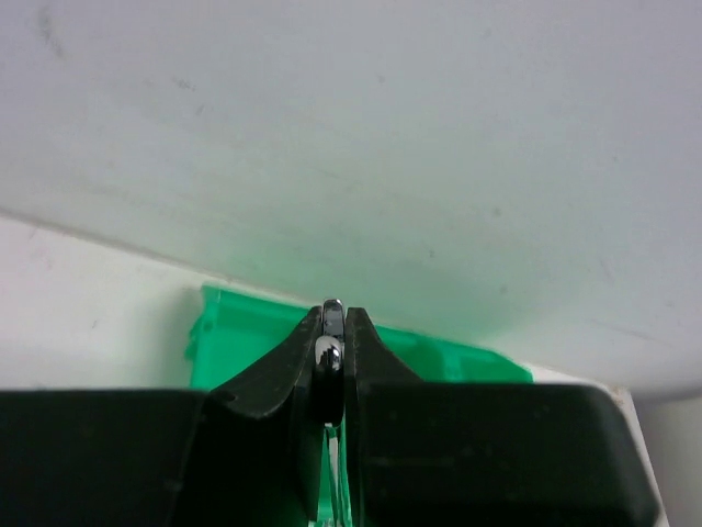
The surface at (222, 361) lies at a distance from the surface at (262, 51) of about 25.2 centimeters.
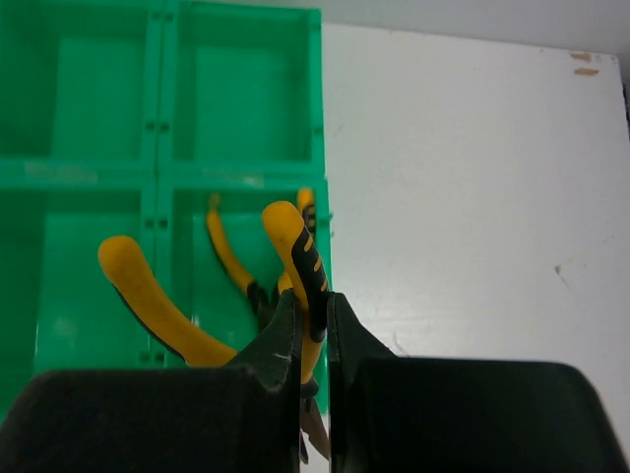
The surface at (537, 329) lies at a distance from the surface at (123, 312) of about 38.5 centimeters.
